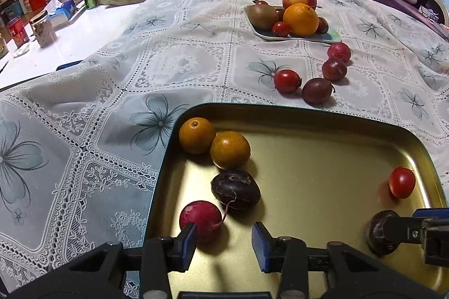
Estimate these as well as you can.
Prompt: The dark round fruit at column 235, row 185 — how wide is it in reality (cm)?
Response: Around 3.7 centimetres

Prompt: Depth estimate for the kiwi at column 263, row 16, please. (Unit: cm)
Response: Around 36.0 centimetres

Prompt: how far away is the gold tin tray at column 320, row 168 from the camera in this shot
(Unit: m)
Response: Around 0.243 metres

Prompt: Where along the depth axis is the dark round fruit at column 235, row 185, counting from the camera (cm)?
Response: Around 20.1 centimetres

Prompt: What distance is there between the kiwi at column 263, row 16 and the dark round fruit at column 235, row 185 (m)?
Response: Around 0.347 metres

